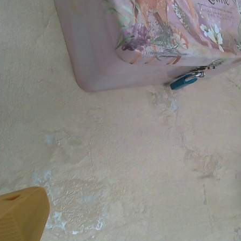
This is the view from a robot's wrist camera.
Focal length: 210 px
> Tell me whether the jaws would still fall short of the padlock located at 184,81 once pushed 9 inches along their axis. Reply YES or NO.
NO
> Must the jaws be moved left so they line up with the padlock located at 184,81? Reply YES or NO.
NO
